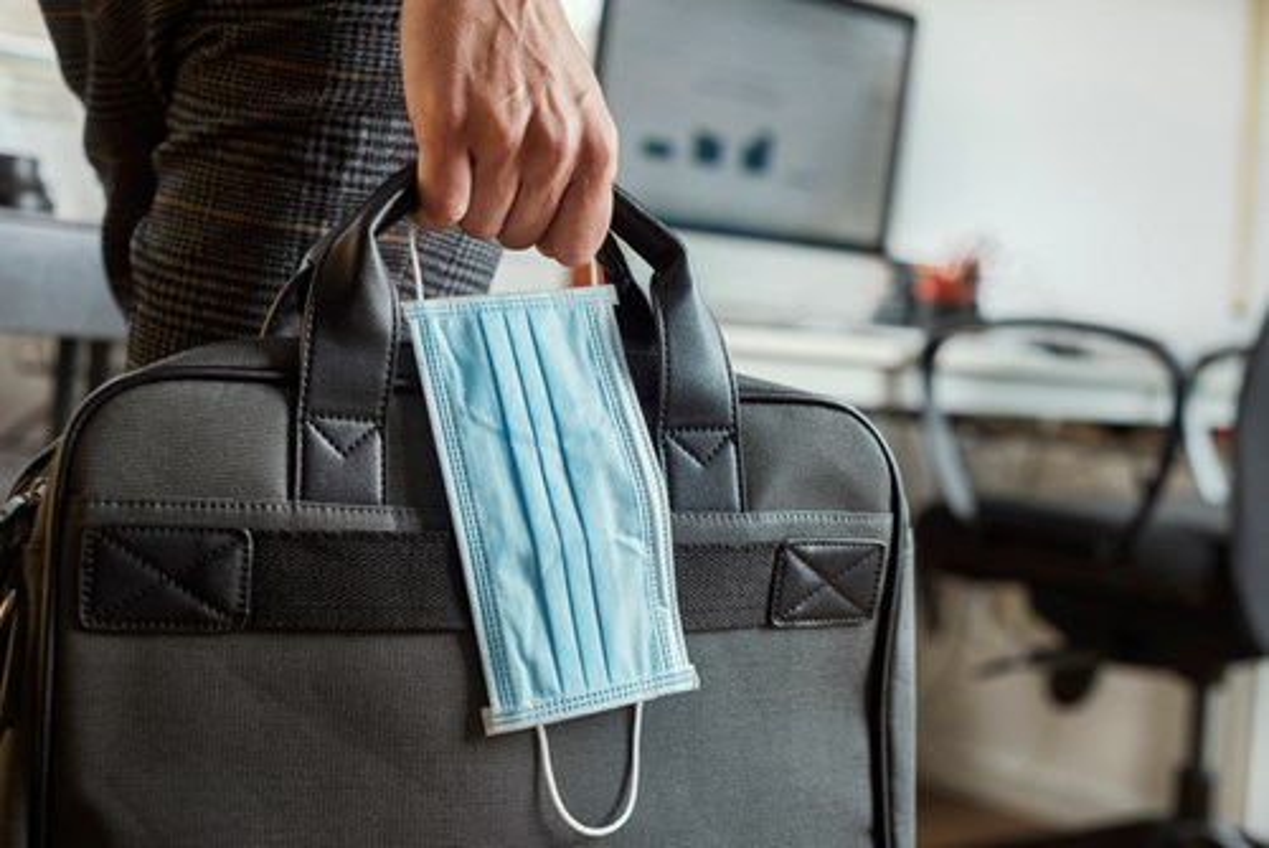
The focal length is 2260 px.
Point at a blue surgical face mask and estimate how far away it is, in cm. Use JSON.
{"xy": [554, 506], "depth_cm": 98.1}
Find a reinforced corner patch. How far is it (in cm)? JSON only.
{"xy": [166, 580], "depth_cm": 89.7}
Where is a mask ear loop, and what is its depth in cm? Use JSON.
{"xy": [630, 783], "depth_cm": 98.0}
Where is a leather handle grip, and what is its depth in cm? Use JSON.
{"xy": [371, 359], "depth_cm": 93.7}
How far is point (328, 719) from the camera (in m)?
0.923
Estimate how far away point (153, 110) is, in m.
1.146
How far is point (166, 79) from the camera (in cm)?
110.4
